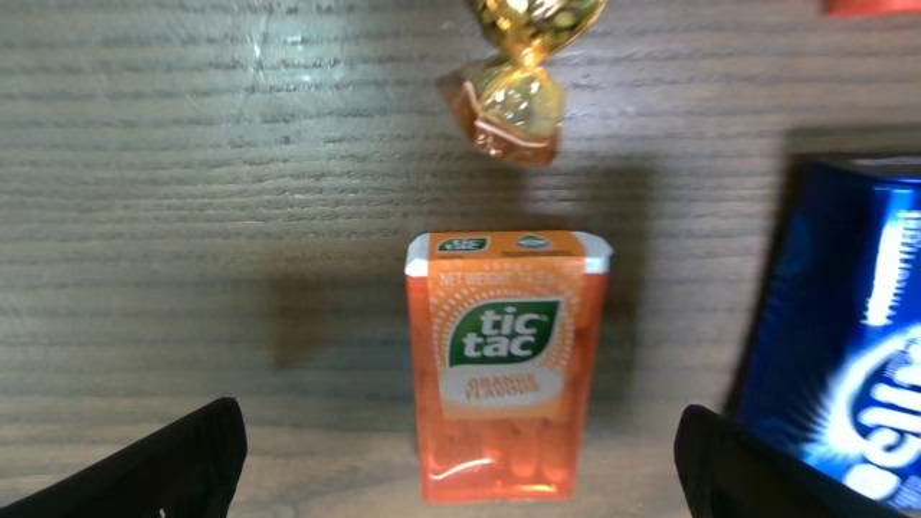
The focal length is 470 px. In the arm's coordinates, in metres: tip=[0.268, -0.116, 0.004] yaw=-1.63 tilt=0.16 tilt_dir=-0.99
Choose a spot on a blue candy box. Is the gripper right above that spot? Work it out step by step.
Blue candy box: at (849, 331)
Where the gripper would land: (451, 428)
Gap right in the image ≈ 0.075 m
Gap up in the image ≈ 0.023 m
Image right, in the arm's axes = (cos(yaw), sin(yaw)) = (cos(-1.63), sin(-1.63)) = (-0.059, -0.998)
Image up, in the arm's axes = (-sin(yaw), cos(yaw)) = (0.998, -0.059)
Move = gap right * image right + gap up * image up = 0.075 * (-0.059, -0.998) + 0.023 * (0.998, -0.059) = (0.019, -0.076) m
New position = tip + move = (0.268, -0.116) + (0.019, -0.076) = (0.287, -0.192) m
Distance to move = sqrt(0.019^2 + (-0.076)^2) = 0.078 m
Lined up (within 0.02 m)? 0.078 >= 0.02, so no
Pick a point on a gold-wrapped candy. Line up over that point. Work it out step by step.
Gold-wrapped candy: at (513, 87)
Where the gripper would land: (451, 428)
Gap right in the image ≈ 0.012 m
Gap up in the image ≈ 0.067 m
Image right, in the arm's axes = (cos(yaw), sin(yaw)) = (cos(-1.63), sin(-1.63)) = (-0.059, -0.998)
Image up, in the arm's axes = (-sin(yaw), cos(yaw)) = (0.998, -0.059)
Move = gap right * image right + gap up * image up = 0.012 * (-0.059, -0.998) + 0.067 * (0.998, -0.059) = (0.066, -0.016) m
New position = tip + move = (0.268, -0.116) + (0.066, -0.016) = (0.334, -0.132) m
Distance to move = sqrt(0.066^2 + (-0.016)^2) = 0.068 m
Lined up before the move (within 0.02 m)? 0.068 >= 0.02, so no
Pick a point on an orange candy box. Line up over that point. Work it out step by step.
Orange candy box: at (513, 359)
Where the gripper would land: (451, 428)
Gap right in the image ≈ 0.012 m
Gap up in the image ≈ 0.018 m
Image right, in the arm's axes = (cos(yaw), sin(yaw)) = (cos(-1.63), sin(-1.63)) = (-0.059, -0.998)
Image up, in the arm's axes = (-sin(yaw), cos(yaw)) = (0.998, -0.059)
Move = gap right * image right + gap up * image up = 0.012 * (-0.059, -0.998) + 0.018 * (0.998, -0.059) = (0.017, -0.013) m
New position = tip + move = (0.268, -0.116) + (0.017, -0.013) = (0.285, -0.129) m
Distance to move = sqrt(0.017^2 + (-0.013)^2) = 0.021 m
Lined up before the move (within 0.02 m)? 0.021 >= 0.02, so no
